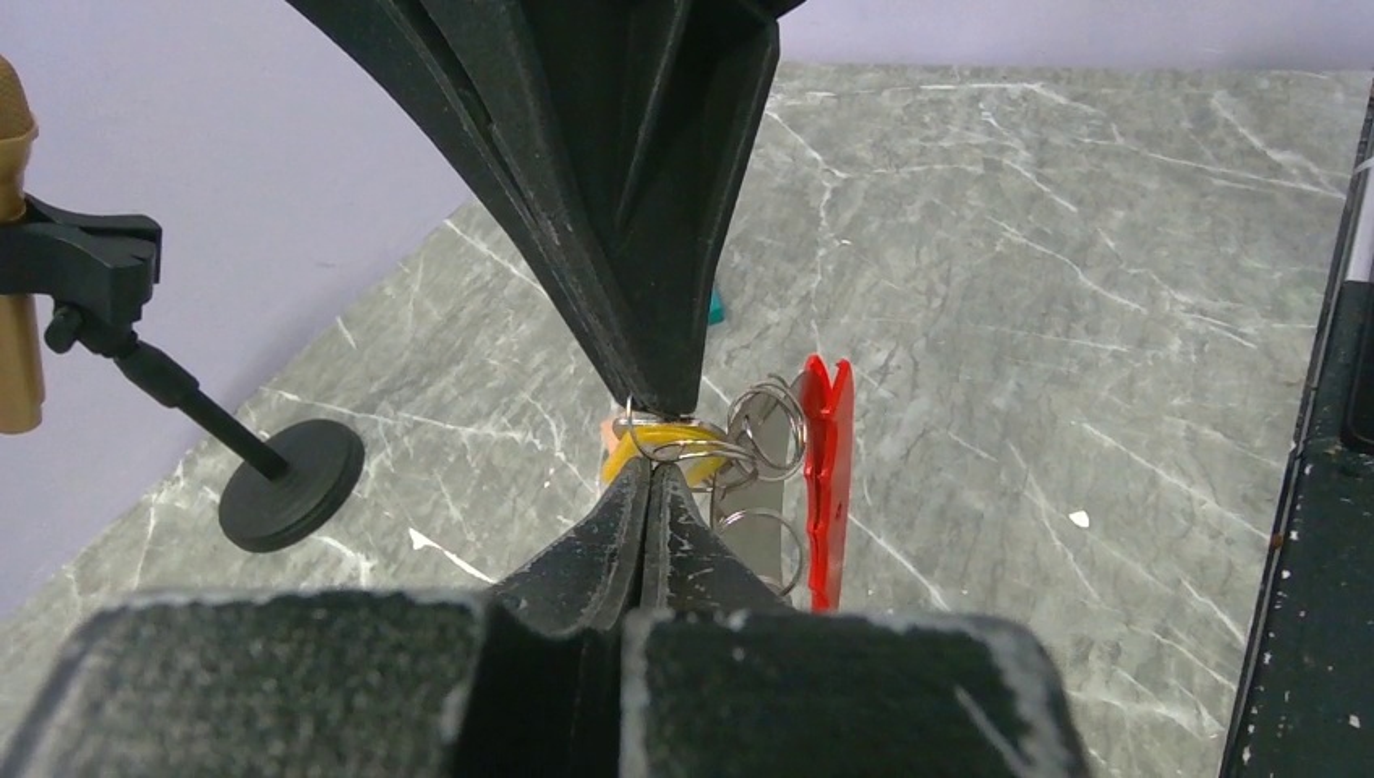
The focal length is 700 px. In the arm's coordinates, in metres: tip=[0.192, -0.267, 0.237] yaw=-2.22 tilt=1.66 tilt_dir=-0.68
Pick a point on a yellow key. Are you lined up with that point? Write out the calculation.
Yellow key: at (655, 436)
Going straight down, the gripper lands at: (656, 475)
Gap right in the image ≈ 0.004 m
Gap up in the image ≈ -0.002 m
Image right, in the arm's axes = (cos(yaw), sin(yaw)) = (cos(-2.22), sin(-2.22)) = (-0.605, -0.797)
Image up, in the arm's axes = (-sin(yaw), cos(yaw)) = (0.797, -0.605)
Move = gap right × image right + gap up × image up = 0.004 × (-0.605, -0.797) + (-0.002) × (0.797, -0.605) = (-0.004, -0.002) m
Goal = tip + move = (0.192, -0.267) + (-0.004, -0.002) = (0.188, -0.269) m
Distance to move = √((-0.004)² + (-0.002)²) = 0.004 m
Lined up (within 0.02 m)? 0.004 < 0.02, so yes
